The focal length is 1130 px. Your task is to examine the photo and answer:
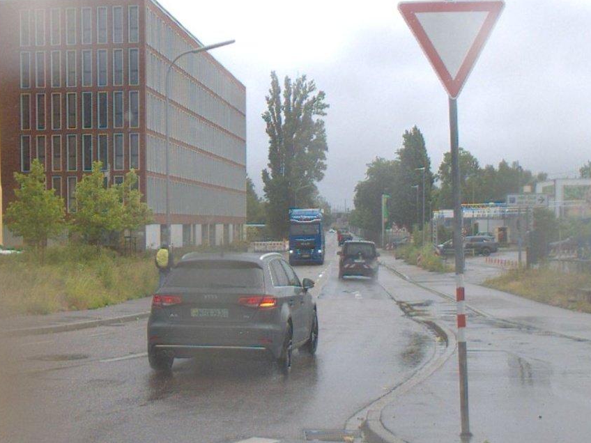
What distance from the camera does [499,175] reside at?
146ft

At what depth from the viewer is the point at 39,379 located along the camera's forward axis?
1279cm

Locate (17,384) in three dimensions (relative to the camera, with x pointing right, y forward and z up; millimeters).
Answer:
(-3025, 12041, -1696)

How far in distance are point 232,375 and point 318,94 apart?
4820mm

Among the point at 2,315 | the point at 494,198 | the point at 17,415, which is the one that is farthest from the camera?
the point at 494,198

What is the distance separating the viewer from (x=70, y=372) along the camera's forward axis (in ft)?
42.6

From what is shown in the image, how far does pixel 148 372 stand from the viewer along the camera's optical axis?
12.9 metres

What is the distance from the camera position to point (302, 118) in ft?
29.2

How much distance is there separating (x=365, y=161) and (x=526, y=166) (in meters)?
1.23

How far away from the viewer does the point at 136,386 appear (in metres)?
12.0

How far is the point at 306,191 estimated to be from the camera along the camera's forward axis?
8830mm

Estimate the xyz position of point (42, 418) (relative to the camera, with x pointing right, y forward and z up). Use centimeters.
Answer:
(-216, 946, -161)

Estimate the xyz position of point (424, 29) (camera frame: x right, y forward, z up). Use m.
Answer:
(0.99, 8.85, 1.41)

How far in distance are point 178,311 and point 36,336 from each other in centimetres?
641

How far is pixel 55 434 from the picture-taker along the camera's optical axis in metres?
8.66

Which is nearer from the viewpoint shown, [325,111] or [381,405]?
[325,111]

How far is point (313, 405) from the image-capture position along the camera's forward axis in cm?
1069

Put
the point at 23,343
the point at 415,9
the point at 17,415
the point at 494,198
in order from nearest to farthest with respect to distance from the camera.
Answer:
the point at 415,9 → the point at 17,415 → the point at 23,343 → the point at 494,198

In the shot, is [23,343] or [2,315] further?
[2,315]

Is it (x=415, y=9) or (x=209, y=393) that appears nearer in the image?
(x=415, y=9)

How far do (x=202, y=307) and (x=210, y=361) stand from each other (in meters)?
0.62

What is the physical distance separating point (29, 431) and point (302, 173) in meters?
2.94

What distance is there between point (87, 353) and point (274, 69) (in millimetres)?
7818
